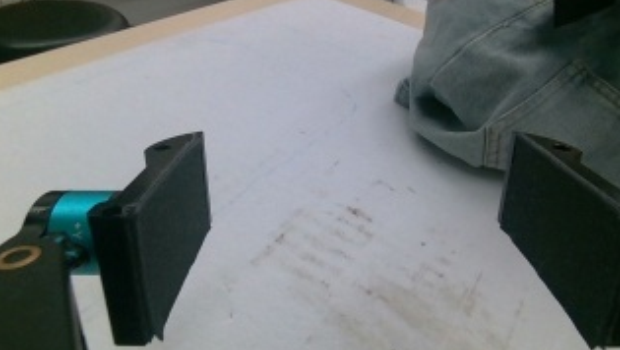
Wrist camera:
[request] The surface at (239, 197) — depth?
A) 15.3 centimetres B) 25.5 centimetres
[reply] B
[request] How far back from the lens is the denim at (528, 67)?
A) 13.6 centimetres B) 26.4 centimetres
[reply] B
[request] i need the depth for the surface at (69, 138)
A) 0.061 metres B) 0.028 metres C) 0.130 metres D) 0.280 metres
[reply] D
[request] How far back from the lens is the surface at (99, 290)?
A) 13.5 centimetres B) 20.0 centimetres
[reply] B
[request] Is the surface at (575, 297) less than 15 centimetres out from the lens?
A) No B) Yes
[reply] B
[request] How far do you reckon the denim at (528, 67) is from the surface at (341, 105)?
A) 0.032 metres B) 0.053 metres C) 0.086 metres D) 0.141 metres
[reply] D
